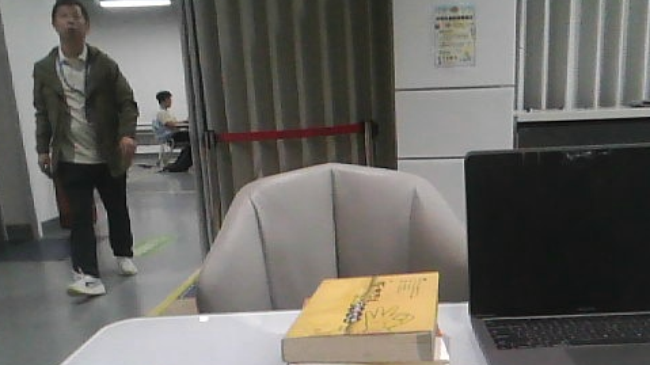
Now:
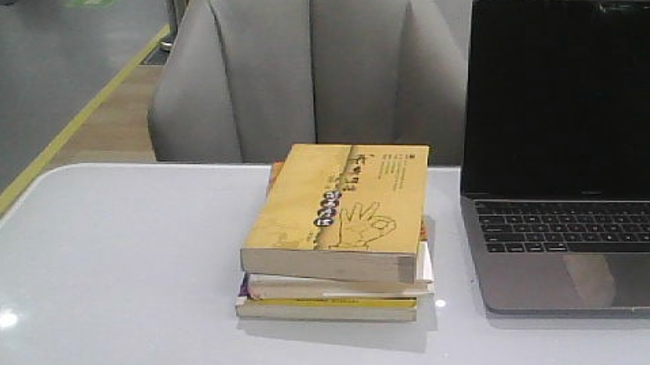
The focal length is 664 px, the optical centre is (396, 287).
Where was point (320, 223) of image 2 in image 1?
[349, 320]
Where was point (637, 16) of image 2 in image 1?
[599, 161]
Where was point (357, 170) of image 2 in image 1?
[378, 290]
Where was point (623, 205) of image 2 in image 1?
[616, 316]
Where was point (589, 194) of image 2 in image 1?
[585, 310]
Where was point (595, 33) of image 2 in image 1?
[567, 176]
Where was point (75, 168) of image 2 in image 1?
[133, 321]
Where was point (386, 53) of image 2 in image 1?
[398, 230]
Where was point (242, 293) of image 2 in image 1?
out of view
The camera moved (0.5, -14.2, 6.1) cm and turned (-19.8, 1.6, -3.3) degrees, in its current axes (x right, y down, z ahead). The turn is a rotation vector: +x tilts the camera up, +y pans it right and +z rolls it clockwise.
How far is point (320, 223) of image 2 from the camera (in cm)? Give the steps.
In image 1: (349, 320)
Lens distortion: small
With the camera's turn undone = (349, 320) rotated by (19.8, -1.6, 3.3) degrees = (333, 81)
Parallax in y = 81 - 223 = -142 px
Pixels from centre = 81 - 287 = -206 px
Depth = (focal length · move down - pixels from centre · move ahead) / parallax = (664 · (-14.2) - (-206) · 6.1) / (-142) = (-9428.8 - (-1256.6)) / (-142) = -8172.2 / (-142) = 57.6 cm
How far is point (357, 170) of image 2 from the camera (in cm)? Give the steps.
In image 1: (378, 290)
Lens distortion: small
With the camera's turn undone = (378, 290) rotated by (19.8, -1.6, 3.3) degrees = (364, 50)
Parallax in y = 50 - 170 = -120 px
Pixels from centre = 50 - 287 = -237 px
Depth = (focal length · move down - pixels from centre · move ahead) / parallax = (664 · (-14.2) - (-237) · 6.1) / (-120) = (-9428.8 - (-1445.7)) / (-120) = -7983.1 / (-120) = 66.5 cm
